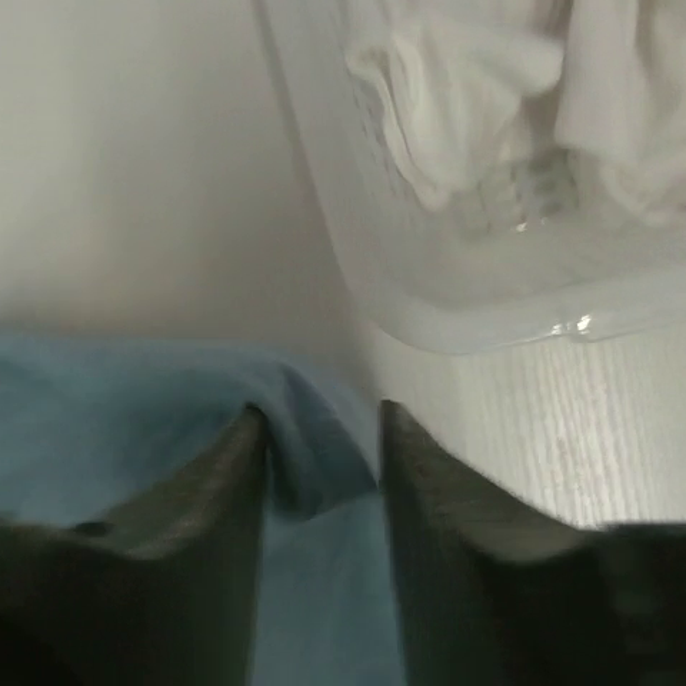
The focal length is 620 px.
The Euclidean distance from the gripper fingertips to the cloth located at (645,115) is 171 mm.
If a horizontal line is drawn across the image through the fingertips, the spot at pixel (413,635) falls below it.
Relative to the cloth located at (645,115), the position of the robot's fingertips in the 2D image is lower.
